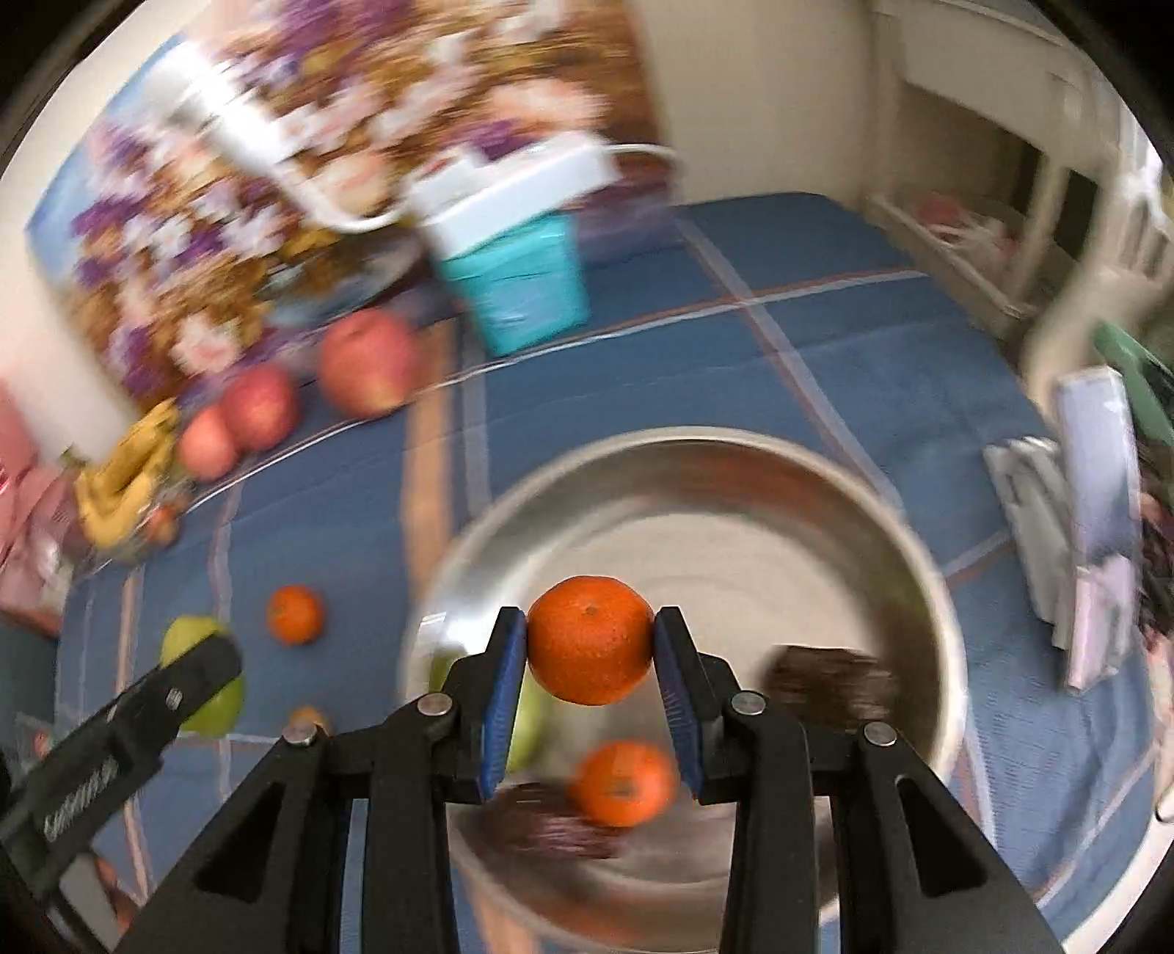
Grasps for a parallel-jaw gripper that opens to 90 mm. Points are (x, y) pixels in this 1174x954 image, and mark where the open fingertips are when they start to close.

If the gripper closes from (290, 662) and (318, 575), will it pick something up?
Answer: Yes

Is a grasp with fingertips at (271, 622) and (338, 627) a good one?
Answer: Yes

